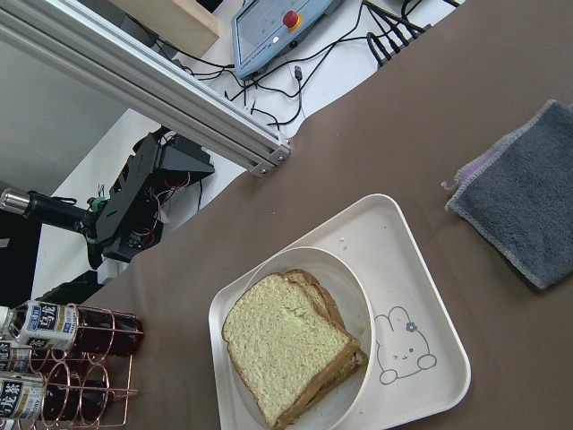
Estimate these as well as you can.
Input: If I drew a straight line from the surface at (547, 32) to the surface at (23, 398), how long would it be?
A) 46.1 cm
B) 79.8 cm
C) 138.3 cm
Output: B
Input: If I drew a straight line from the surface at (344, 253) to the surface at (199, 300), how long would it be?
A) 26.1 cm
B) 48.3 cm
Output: A
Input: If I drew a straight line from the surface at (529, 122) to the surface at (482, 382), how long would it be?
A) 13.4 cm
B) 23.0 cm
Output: B
